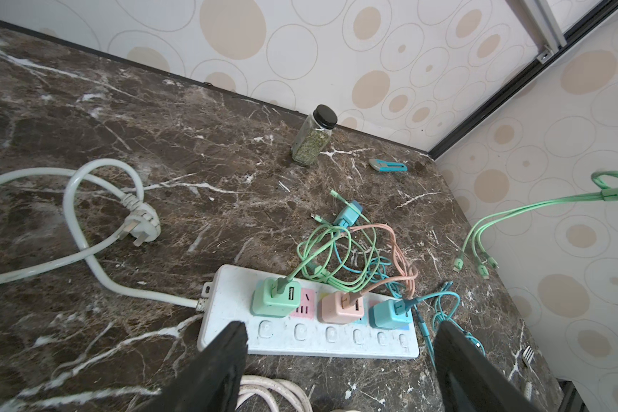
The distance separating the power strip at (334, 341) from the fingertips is 234 mm.
